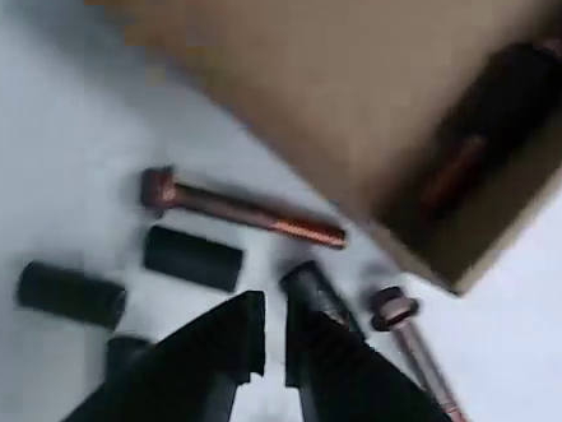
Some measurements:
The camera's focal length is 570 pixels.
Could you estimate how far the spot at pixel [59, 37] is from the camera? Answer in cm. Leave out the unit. 20.7
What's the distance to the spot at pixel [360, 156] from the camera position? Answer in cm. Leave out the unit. 21.2
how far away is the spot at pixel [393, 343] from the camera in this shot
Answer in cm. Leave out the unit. 21.6
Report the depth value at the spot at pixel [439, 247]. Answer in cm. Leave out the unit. 19.5
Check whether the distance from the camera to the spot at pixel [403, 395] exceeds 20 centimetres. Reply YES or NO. NO
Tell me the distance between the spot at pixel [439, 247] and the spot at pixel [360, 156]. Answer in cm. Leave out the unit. 4.5
